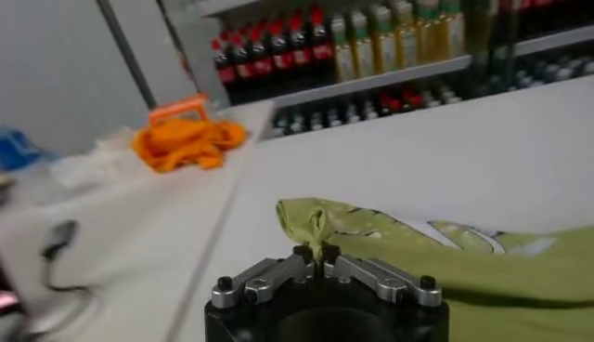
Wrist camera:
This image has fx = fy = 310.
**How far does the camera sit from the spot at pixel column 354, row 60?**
About 1035 millimeters.

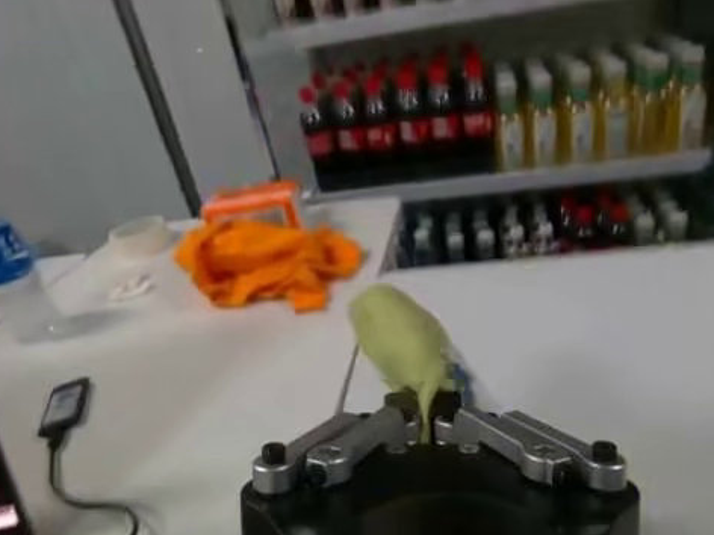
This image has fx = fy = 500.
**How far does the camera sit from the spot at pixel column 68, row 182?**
About 1906 millimeters.

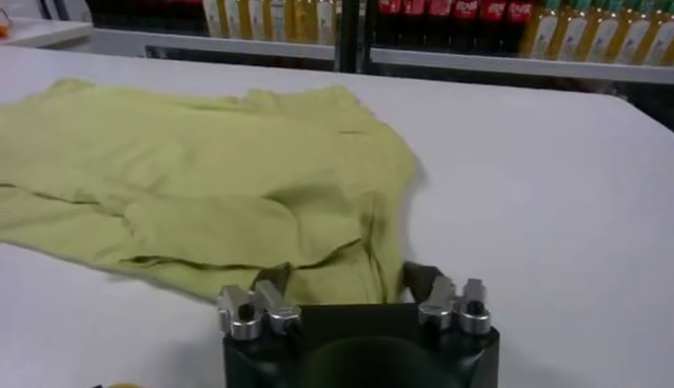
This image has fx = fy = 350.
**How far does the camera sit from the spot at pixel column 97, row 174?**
About 329 millimeters.

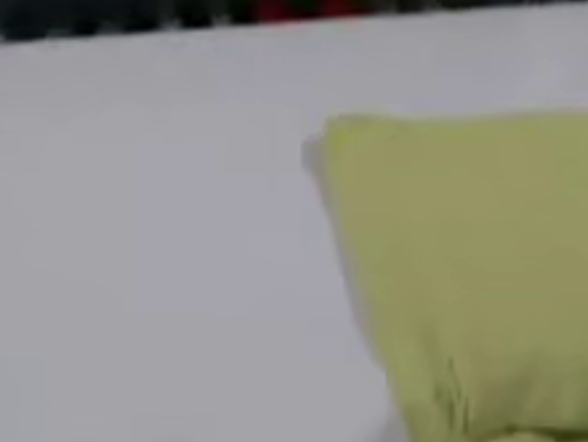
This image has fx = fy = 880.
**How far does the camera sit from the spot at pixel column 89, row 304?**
About 330 millimeters.

